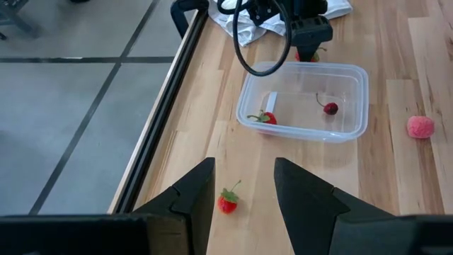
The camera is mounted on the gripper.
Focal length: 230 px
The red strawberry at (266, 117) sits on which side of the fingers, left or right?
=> right
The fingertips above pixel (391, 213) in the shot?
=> yes
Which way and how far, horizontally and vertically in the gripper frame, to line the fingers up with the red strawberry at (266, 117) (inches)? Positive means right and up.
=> 2.0, -2.0
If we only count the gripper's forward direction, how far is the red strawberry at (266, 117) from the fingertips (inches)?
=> 10.0
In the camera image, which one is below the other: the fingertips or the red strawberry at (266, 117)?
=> the fingertips
